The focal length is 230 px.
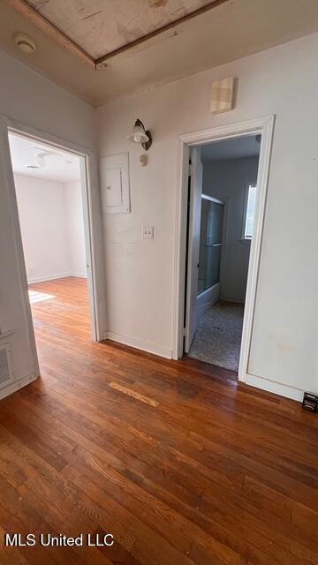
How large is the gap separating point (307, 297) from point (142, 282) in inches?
57.3

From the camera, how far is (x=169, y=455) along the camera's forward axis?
1.36 m

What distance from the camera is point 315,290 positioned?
5.32 feet

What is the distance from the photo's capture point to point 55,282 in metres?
5.59

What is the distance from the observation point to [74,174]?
5.10 metres

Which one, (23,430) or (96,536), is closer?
(96,536)

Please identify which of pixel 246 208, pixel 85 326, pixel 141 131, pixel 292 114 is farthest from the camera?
pixel 246 208

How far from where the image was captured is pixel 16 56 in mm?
1609

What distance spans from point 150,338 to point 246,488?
1.47 m

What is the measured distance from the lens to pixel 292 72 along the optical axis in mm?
1473

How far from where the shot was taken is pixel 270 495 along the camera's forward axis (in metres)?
1.17

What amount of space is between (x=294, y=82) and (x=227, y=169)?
106 inches

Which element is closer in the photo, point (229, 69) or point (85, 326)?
point (229, 69)

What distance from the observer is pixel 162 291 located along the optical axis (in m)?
2.28

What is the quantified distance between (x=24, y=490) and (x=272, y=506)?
125cm

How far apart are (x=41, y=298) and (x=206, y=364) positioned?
338 centimetres

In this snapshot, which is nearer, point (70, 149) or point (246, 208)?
point (70, 149)

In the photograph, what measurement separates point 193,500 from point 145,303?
158 cm

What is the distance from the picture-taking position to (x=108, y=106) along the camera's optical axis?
86.5 inches

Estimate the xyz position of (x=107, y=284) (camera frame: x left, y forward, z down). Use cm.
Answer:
(60, 267, 3)

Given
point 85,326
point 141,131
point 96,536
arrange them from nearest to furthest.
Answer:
point 96,536
point 141,131
point 85,326

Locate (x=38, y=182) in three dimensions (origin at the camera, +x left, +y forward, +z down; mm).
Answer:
(2887, 5469, -2401)

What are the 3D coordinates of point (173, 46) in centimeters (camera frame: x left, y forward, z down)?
(-10, 152, -157)
